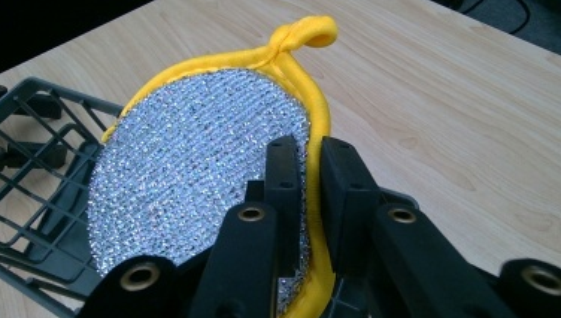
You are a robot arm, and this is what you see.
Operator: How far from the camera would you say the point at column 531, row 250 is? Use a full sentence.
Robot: Relative to the camera, the point at column 531, row 250 sits at a depth of 205 mm.
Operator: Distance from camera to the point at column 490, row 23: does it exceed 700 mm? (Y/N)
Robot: Y
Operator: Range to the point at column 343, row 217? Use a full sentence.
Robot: From where the picture was taken, the point at column 343, row 217 is about 78 mm away.
